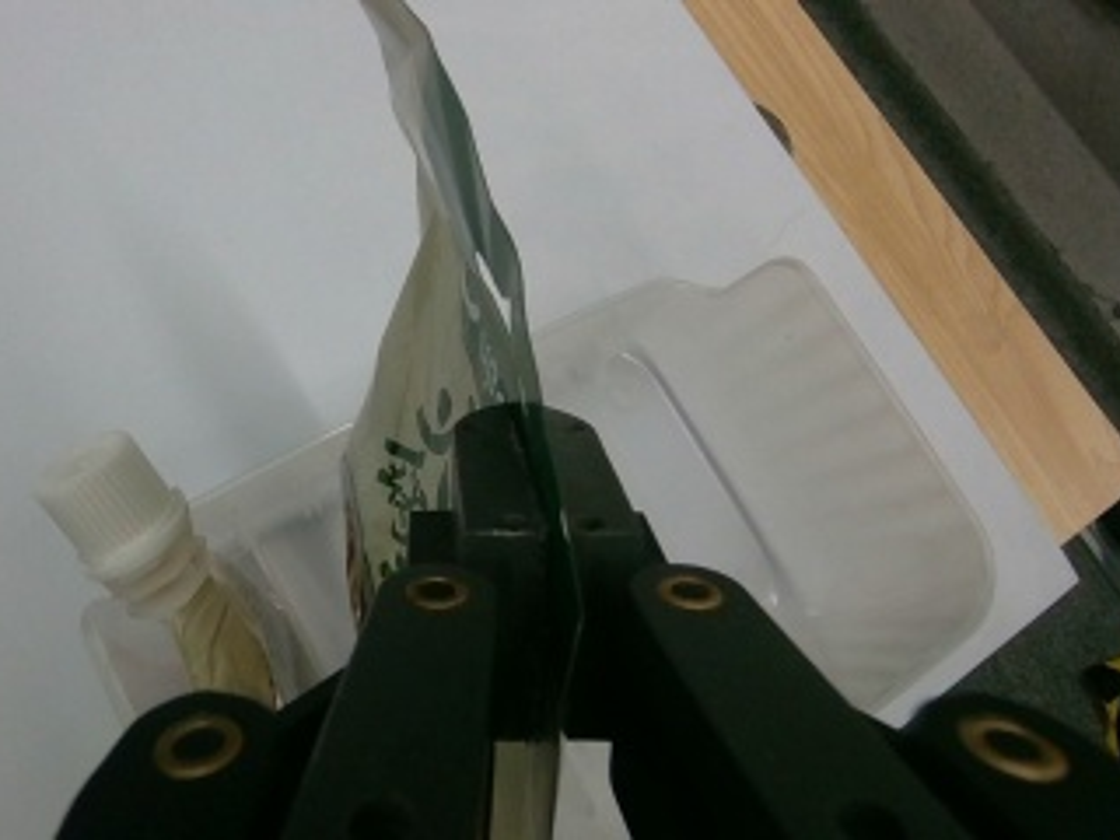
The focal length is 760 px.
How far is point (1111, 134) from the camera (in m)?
1.270
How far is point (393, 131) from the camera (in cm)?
33.3
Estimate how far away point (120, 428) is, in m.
0.279
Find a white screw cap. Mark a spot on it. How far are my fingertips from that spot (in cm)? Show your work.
Where the fingertips would meet: pixel (509, 463), depth ≈ 11.2 cm
White screw cap: pixel (120, 512), depth ≈ 11.6 cm
Ahead = object depth − fingertip depth = 11.6 − 11.2 = 0.4 cm
Right of the fingertips ≈ -5.9 cm
Down from the fingertips ≈ 0.8 cm
Distance = √(ahead² + right² + down²) = √(0.4² + (-5.9)² + 0.8²) = 6.0 cm
